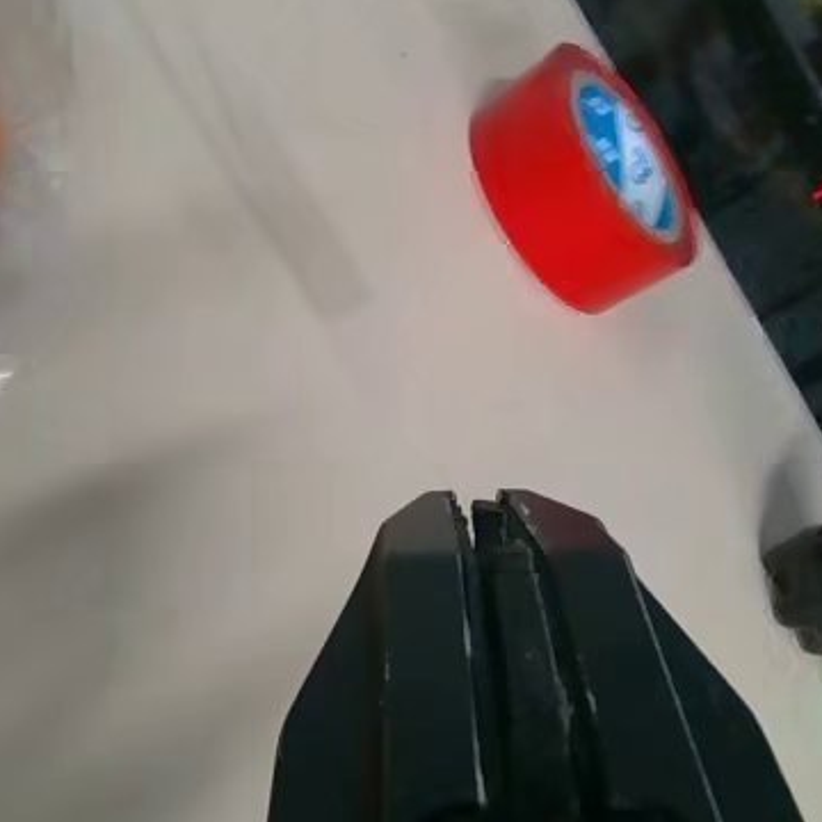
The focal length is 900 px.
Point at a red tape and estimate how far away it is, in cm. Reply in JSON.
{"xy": [581, 176], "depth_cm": 35.5}
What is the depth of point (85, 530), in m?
0.16
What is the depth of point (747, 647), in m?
0.38
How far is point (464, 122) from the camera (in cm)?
38.8
